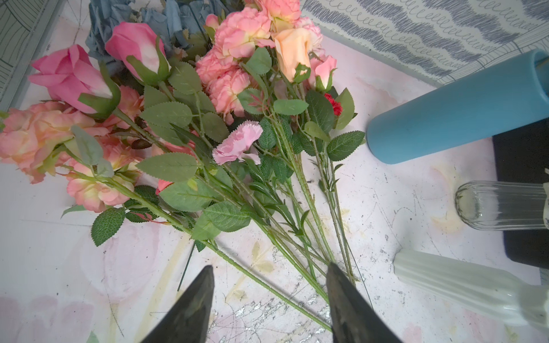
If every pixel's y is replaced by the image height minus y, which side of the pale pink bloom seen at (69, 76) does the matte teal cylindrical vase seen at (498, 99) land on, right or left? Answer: Right
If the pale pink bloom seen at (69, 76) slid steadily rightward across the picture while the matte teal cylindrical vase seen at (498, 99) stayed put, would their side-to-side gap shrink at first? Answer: Yes
